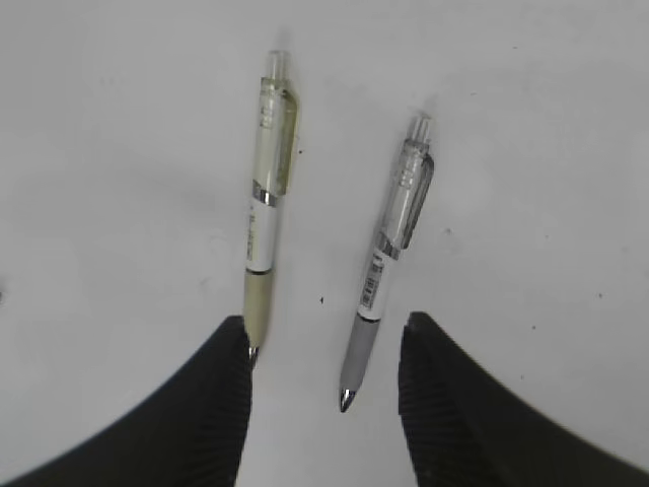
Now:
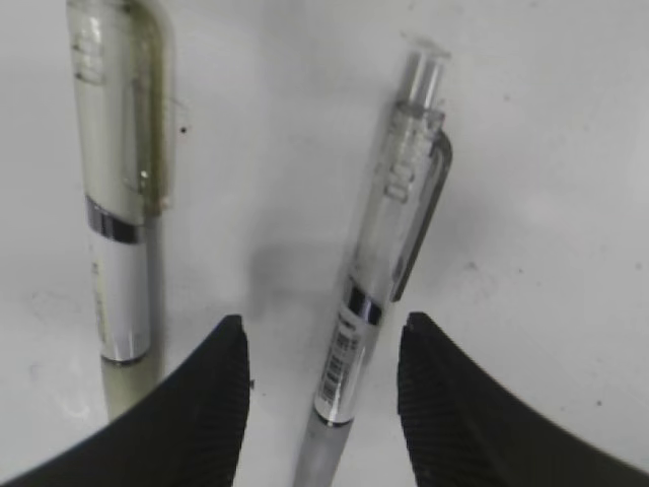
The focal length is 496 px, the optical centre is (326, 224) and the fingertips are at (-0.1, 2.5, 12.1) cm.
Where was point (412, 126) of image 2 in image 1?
[412, 151]
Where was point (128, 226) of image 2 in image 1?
[273, 197]
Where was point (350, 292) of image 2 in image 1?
[380, 240]
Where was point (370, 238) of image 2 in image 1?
[392, 209]
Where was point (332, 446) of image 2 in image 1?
[368, 336]
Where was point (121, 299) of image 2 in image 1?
[263, 235]
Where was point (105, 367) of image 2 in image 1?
[247, 275]
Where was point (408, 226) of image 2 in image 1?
[410, 202]
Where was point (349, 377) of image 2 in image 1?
[378, 289]
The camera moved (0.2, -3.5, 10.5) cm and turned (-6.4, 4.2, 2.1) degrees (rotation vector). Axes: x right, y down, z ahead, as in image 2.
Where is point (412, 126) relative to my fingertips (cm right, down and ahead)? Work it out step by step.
Match in image 1: (412, 151)
Lens distortion: small
With the camera's turn undone = (412, 151) rotated by (6.4, -4.2, -2.1) degrees = (373, 92)
Disparity in x = 373 - 412 = -39 px
Pixels from centre = 373 - 326 = 47 px
Depth = (focal length * move right - pixels from centre * move ahead) / disparity = (496 * 0.2 - 47 * 10.5) / (-39) = (99.2 - 493.5) / (-39) = -394.3 / (-39) = 10.1 cm
Right of the camera = (x - centre x) * depth / focal length = (412 - 326) * 10.1 / 496 = 1.8 cm
Down from the camera = (y - centre y) * depth / focal length = (126 - 224) * 10.1 / 496 = -2.0 cm
Offset = (right, down, depth) - fingertips = (1.8, -2.0, 10.1) - (-0.1, 2.5, 12.1) = (1.9, -4.5, -2.0) cm
Between the fingers? no
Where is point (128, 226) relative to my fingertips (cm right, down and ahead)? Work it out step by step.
Match in image 1: (273, 197)
Lens distortion: small
With the camera's turn undone = (273, 197) rotated by (6.4, -4.2, -2.1) degrees = (233, 143)
Disparity in x = 233 - 128 = 105 px
Pixels from centre = 233 - 326 = -93 px
Depth = (focal length * move right - pixels from centre * move ahead) / disparity = (496 * 0.2 - (-93) * 10.5) / 105 = (99.2 - (-976.5)) / 105 = 1075.7 / 105 = 10.2 cm
Right of the camera = (x - centre x) * depth / focal length = (128 - 326) * 10.2 / 496 = -4.1 cm
Down from the camera = (y - centre y) * depth / focal length = (226 - 224) * 10.2 / 496 = 0.0 cm
Offset = (right, down, depth) - fingertips = (-4.1, 0.0, 10.2) - (-0.1, 2.5, 12.1) = (-4.0, -2.5, -1.9) cm
Between the fingers? no
